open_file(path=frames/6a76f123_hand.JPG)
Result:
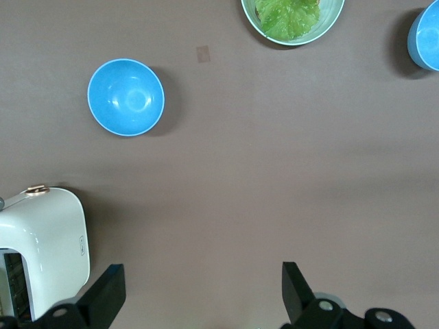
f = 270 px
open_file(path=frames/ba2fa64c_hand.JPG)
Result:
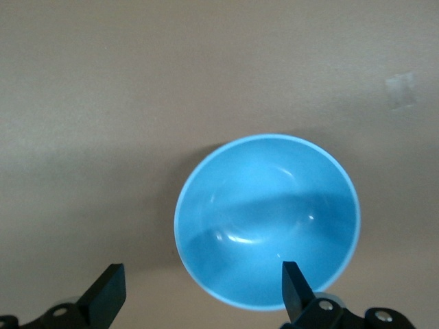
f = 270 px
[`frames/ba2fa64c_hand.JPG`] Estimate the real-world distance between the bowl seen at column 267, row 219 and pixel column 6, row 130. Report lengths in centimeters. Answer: 24.0
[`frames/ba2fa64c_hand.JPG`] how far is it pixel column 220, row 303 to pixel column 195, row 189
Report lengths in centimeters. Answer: 13.4
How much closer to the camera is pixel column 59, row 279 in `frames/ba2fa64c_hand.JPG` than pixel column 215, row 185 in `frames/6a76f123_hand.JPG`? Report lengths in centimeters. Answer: 31.7
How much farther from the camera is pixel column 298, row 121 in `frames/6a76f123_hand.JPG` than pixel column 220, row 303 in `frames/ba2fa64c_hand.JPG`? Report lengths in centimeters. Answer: 29.3
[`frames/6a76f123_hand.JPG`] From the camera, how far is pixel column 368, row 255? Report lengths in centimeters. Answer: 62.5
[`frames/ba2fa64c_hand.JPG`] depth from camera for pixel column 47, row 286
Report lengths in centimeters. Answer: 25.3
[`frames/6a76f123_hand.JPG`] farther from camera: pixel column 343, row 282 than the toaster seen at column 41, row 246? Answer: Yep.
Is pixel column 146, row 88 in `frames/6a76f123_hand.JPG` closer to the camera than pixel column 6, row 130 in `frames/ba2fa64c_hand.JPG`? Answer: Nope.
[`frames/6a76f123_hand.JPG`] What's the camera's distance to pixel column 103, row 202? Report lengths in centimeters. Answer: 56.1
